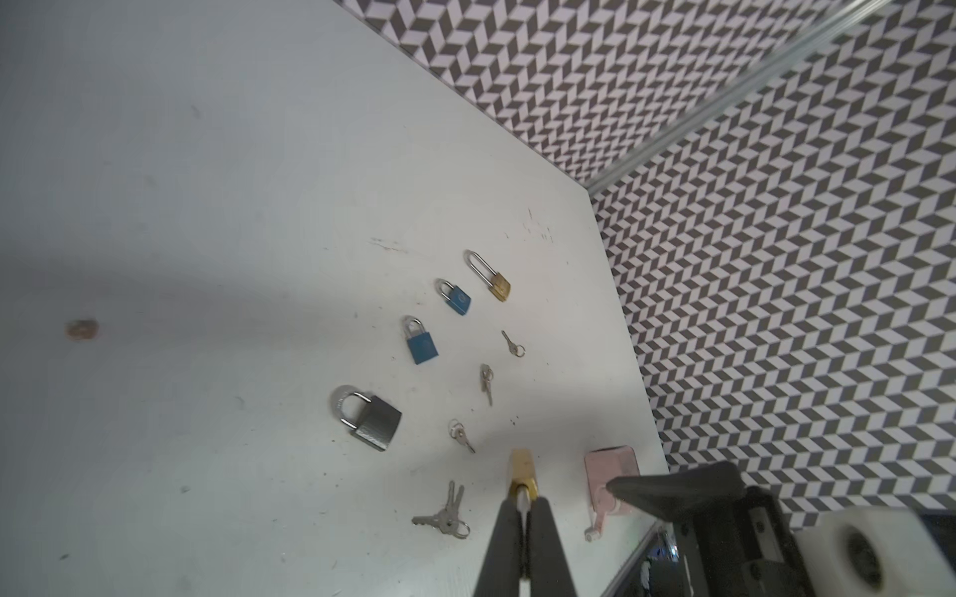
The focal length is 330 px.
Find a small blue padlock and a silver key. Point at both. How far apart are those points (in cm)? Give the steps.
Small blue padlock: at (423, 349), depth ≈ 31.9 cm
Silver key: at (456, 430), depth ≈ 33.0 cm
Offset in the image plane ≈ 8.0 cm
Depth offset = 33.0 - 31.9 = 1.1 cm
Straight-line distance = sqrt(offset in the image plane^2 + depth offset^2) = sqrt(8.0^2 + 1.1^2) = 8.1 cm
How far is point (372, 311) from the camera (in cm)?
29.9
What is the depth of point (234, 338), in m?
0.22
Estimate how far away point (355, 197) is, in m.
0.32
